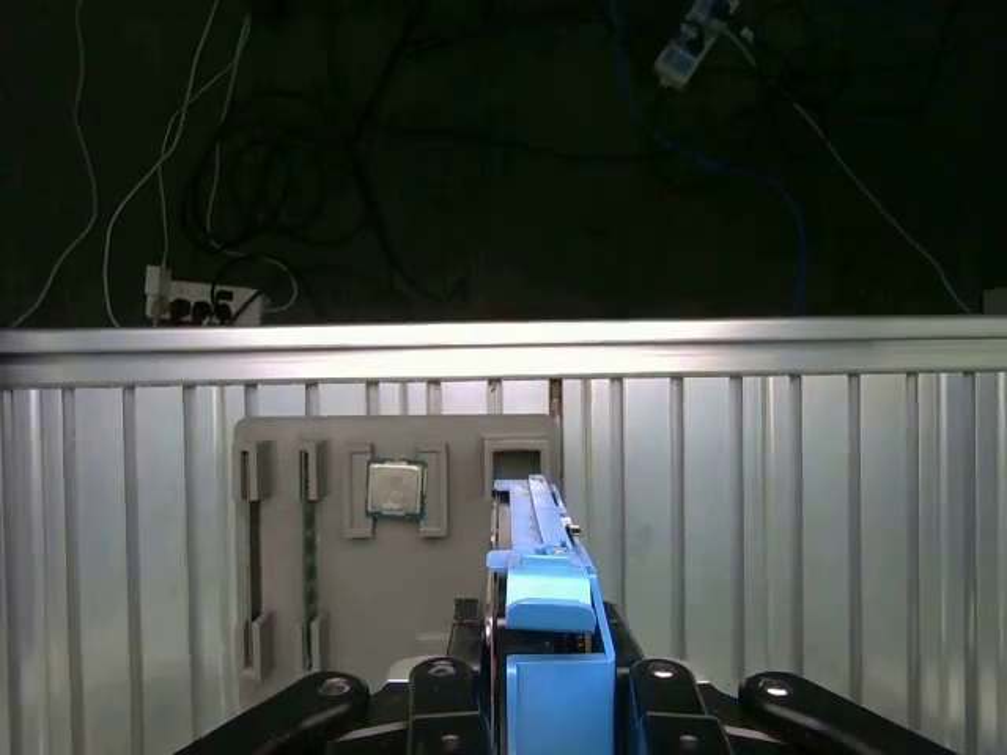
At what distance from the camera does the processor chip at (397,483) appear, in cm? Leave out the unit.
38.7
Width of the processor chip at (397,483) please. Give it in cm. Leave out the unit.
3.4
